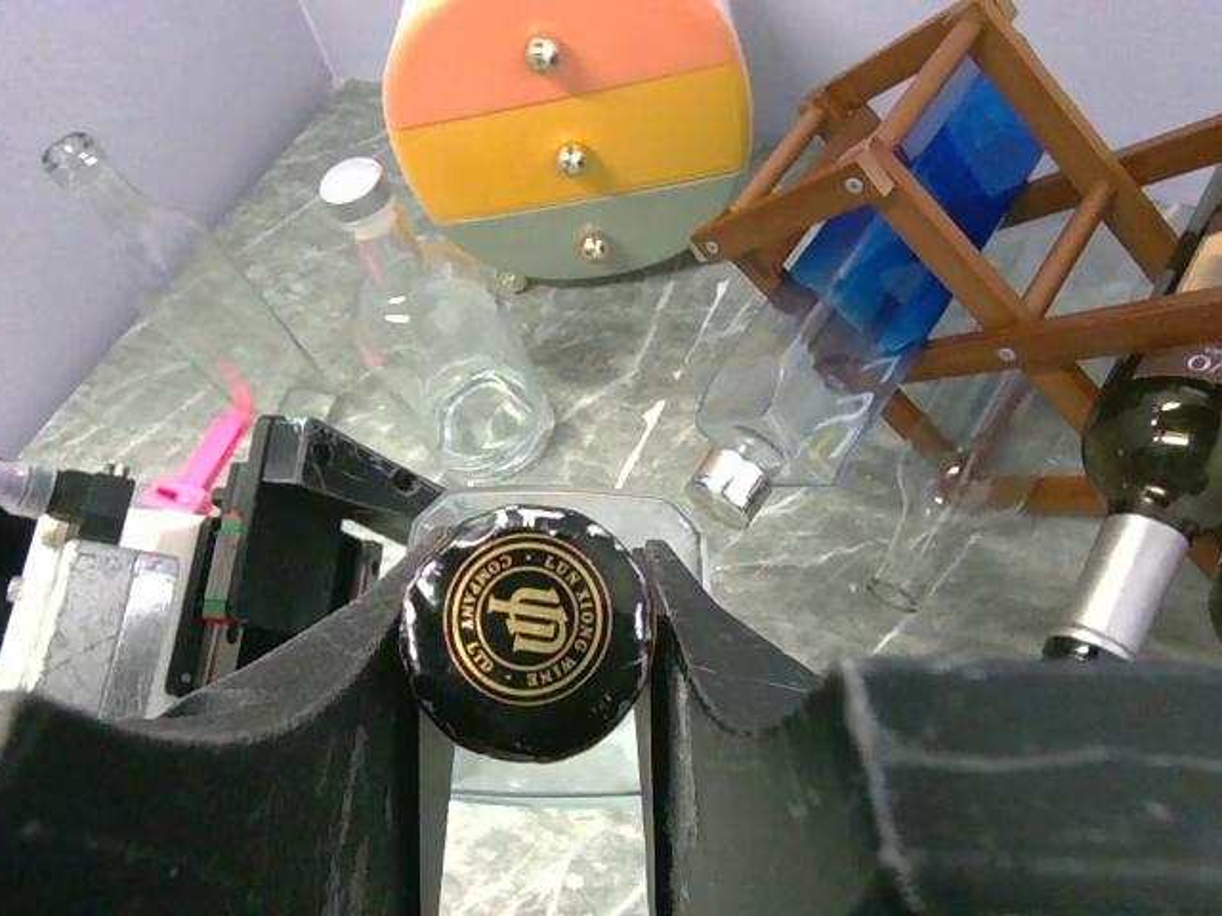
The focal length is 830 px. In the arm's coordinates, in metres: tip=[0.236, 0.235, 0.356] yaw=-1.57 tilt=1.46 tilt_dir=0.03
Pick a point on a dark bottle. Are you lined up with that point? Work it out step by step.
Dark bottle: at (527, 624)
Where the gripper would land if lowered vertically: (724, 845)
Offset right in the picture ≈ 0.008 m (measured in the arm's xy plane; from this camera angle, the point appears left of the landing spot)
Offset up in the picture ≈ -0.027 m (measured in the arm's xy plane; from this camera angle, the point appears above the landing spot)
Picture right, in the arm's axes = (cos(yaw), sin(yaw)) = (cos(-1.57), sin(-1.57)) = (0.001, -1.000)
Picture up, in the arm's axes = (-sin(yaw), cos(yaw)) = (1.000, 0.001)
Move = offset right · picture right + offset up · picture up = 0.008 · (0.001, -1.000) + (-0.027) · (1.000, 0.001) = (-0.027, -0.008) m
Target = tip + move = (0.236, 0.235) + (-0.027, -0.008) = (0.209, 0.227) m
Length of the move = √((-0.027)² + (-0.008)²) = 0.028 m
Lined up (within 0.02 m)? 0.028 ≥ 0.02, so no
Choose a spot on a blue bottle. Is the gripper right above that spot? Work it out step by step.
Blue bottle: at (810, 376)
Where the gripper would land if lowered vertically: (724, 845)
Offset right in the picture ≈ 0.068 m
Offset up in the picture ≈ 0.165 m
Picture right, in the arm's axes = (cos(yaw), sin(yaw)) = (cos(-1.57), sin(-1.57)) = (0.001, -1.000)
Picture up, in the arm's axes = (-sin(yaw), cos(yaw)) = (1.000, 0.001)
Move = offset right · picture right + offset up · picture up = 0.068 · (0.001, -1.000) + 0.165 · (1.000, 0.001) = (0.165, -0.068) m
Target = tip + move = (0.236, 0.235) + (0.165, -0.068) = (0.401, 0.167) m
Length of the move = √(0.165² + (-0.068)²) = 0.178 m
Lined up (within 0.02 m)? 0.178 ≥ 0.02, so no
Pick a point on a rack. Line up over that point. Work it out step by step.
Rack: at (854, 176)
Where the gripper would land if lowered vertically: (724, 845)
Offset right in the picture ≈ 0.094 m
Offset up in the picture ≈ 0.220 m
Picture right, in the arm's axes = (cos(yaw), sin(yaw)) = (cos(-1.57), sin(-1.57)) = (0.001, -1.000)
Picture up, in the arm's axes = (-sin(yaw), cos(yaw)) = (1.000, 0.001)
Move = offset right · picture right + offset up · picture up = 0.094 · (0.001, -1.000) + 0.220 · (1.000, 0.001) = (0.220, -0.094) m
Target = tip + move = (0.236, 0.235) + (0.220, -0.094) = (0.456, 0.141) m
Length of the move = √(0.220² + (-0.094)²) = 0.239 m
Lined up to begin with (within 0.02 m)? 0.239 ≥ 0.02, so no
